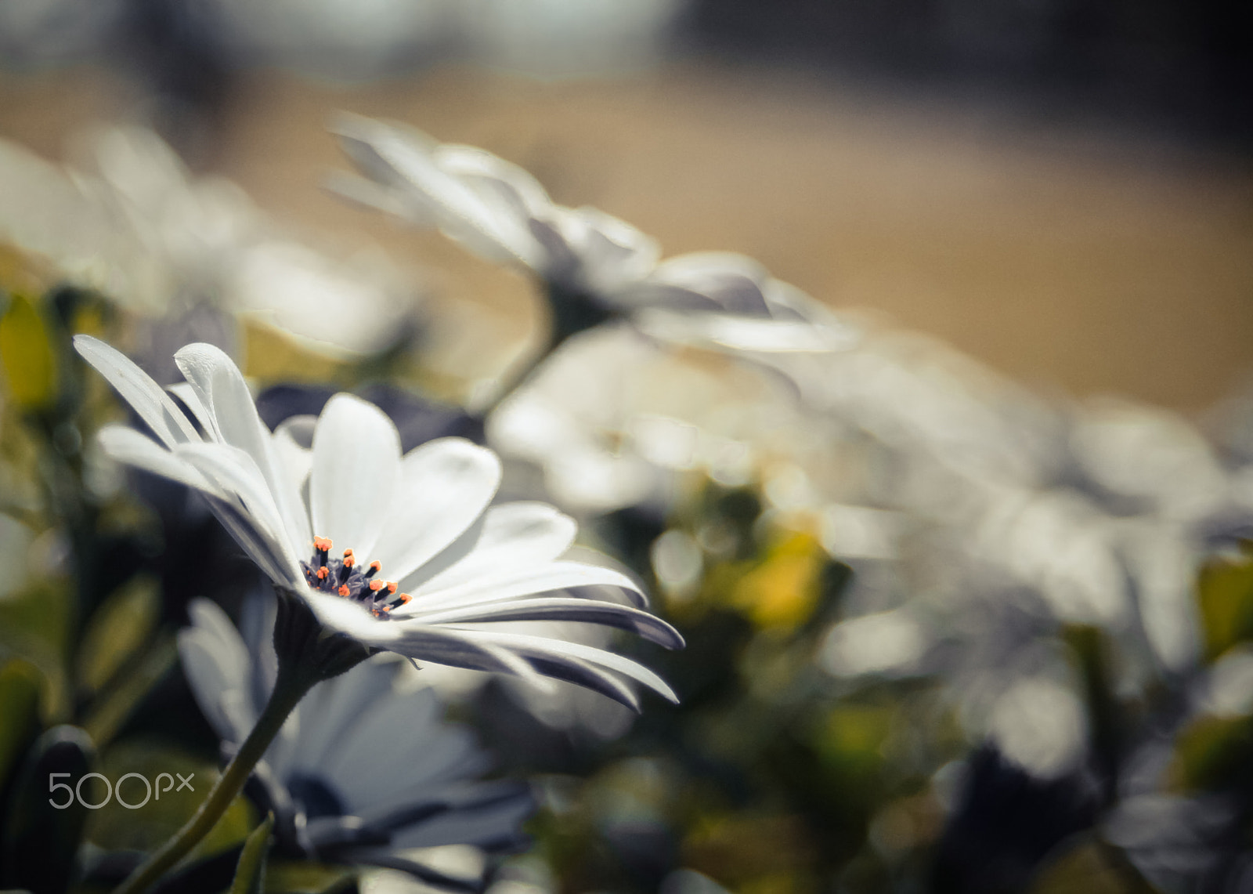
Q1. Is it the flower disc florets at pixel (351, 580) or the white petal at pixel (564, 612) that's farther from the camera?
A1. flower disc florets

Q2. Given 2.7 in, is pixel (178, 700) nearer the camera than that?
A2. Nope.

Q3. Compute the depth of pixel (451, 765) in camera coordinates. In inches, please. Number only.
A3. 5.9

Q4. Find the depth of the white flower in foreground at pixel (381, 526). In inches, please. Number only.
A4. 5.4

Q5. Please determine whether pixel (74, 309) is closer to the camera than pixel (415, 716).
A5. Nope.

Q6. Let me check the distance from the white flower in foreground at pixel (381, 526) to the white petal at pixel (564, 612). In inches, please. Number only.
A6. 1.1

